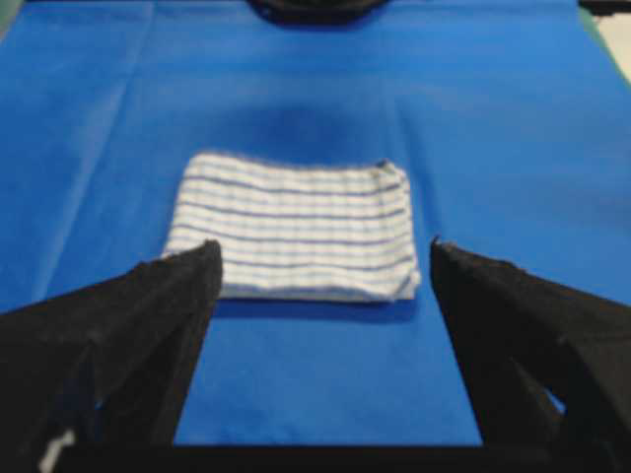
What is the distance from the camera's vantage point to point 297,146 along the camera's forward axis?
0.56m

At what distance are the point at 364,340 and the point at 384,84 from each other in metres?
0.32

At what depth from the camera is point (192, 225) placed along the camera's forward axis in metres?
0.48

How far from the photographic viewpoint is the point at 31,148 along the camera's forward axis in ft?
1.82

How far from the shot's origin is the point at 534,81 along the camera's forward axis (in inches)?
25.05

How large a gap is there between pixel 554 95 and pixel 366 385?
390 millimetres

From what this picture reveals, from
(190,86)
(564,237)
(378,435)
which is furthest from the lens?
(190,86)

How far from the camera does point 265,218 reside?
0.49m

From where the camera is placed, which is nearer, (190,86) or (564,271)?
(564,271)

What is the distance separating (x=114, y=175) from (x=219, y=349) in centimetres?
20.5

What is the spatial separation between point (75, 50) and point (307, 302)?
17.16 inches

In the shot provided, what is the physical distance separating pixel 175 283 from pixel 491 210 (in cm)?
41.7

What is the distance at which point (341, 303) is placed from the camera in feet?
1.40

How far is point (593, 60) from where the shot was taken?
66.8 cm

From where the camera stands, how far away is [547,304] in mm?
101

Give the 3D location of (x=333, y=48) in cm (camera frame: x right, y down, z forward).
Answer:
(3.2, -20.2, 68.9)

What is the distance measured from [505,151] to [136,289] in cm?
49.4

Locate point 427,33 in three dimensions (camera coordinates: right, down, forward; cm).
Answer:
(14.0, -22.8, 71.5)

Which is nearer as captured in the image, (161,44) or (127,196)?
(127,196)

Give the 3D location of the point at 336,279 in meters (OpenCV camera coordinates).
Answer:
(0.022, 0.032, 0.431)

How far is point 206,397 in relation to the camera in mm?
373

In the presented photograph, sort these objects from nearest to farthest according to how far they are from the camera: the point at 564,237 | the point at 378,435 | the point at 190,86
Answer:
the point at 378,435
the point at 564,237
the point at 190,86

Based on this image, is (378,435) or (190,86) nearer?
(378,435)
